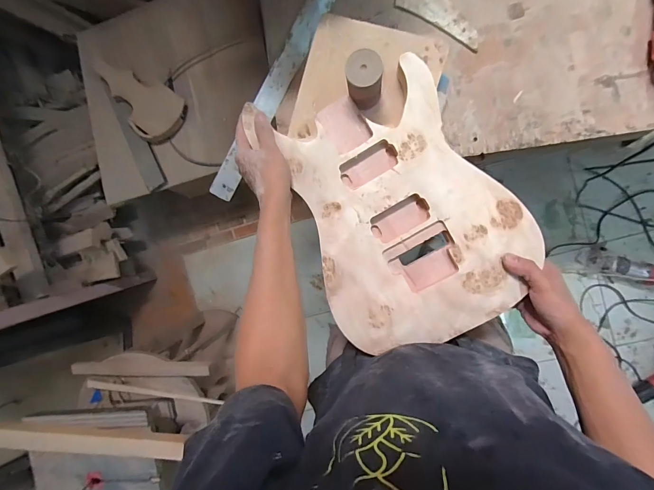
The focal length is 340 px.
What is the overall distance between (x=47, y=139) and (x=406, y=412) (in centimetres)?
147.5

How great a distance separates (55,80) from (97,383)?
3.641 feet

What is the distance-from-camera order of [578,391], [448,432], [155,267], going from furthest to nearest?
[155,267]
[578,391]
[448,432]

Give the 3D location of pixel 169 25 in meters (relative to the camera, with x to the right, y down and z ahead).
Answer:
(-0.504, -0.702, 1.070)

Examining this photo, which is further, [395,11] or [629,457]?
[395,11]

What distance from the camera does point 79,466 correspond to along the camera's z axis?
2.318ft

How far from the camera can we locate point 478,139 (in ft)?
2.004

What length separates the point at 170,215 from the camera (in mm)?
1473

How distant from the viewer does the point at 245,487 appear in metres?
0.231

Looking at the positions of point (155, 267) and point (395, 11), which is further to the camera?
point (155, 267)

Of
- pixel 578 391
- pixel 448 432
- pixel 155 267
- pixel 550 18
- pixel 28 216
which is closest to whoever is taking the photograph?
pixel 448 432

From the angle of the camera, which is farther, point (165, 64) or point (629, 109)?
point (165, 64)

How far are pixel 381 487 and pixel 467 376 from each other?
0.187 metres

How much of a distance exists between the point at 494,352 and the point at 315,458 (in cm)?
37.9

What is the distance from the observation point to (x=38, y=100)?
4.183ft

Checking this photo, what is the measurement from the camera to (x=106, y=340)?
1479 mm

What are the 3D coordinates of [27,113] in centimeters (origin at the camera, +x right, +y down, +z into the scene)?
(-110.3, -48.3, 123.4)

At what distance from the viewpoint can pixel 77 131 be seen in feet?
4.067

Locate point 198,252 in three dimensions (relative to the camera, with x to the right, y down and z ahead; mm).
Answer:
(-558, 34, 1457)

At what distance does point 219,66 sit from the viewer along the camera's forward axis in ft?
3.469

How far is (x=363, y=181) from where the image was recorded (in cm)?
49.5

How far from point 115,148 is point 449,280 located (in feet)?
3.700

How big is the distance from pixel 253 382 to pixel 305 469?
14.7 centimetres
